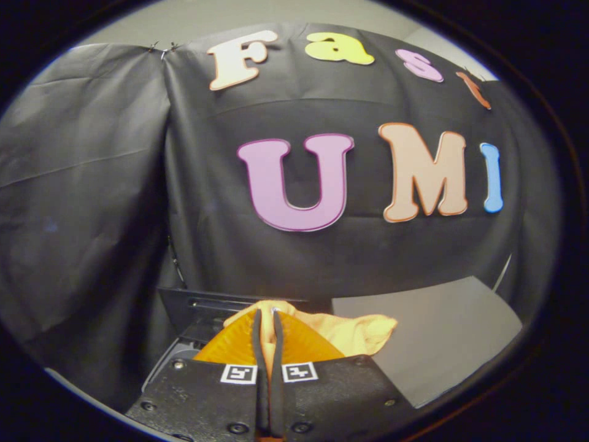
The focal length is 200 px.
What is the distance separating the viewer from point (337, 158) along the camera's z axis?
19.30 inches

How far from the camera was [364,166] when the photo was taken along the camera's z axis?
487 mm

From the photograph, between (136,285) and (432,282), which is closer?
(136,285)

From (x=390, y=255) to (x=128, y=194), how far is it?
0.754 meters

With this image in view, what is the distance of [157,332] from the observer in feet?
1.381

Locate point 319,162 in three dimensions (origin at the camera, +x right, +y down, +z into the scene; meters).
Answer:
(0.069, -0.172, 0.502)

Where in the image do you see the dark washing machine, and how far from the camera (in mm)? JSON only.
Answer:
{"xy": [192, 307], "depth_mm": 356}

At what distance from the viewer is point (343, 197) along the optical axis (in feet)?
1.704

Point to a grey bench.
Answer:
(444, 332)

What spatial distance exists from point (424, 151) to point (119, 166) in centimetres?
82.0

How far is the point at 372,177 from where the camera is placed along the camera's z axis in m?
0.492

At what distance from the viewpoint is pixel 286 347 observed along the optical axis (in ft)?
0.280

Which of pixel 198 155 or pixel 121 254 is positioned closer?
pixel 121 254

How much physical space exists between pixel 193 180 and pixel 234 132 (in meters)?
0.211

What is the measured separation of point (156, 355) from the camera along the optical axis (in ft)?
1.194

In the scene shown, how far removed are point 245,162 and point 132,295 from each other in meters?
0.540

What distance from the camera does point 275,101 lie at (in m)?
0.469

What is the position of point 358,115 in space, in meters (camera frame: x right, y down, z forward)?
(0.181, -0.324, 0.450)

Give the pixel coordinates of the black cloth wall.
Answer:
[75,202]

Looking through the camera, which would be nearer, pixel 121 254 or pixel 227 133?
pixel 121 254
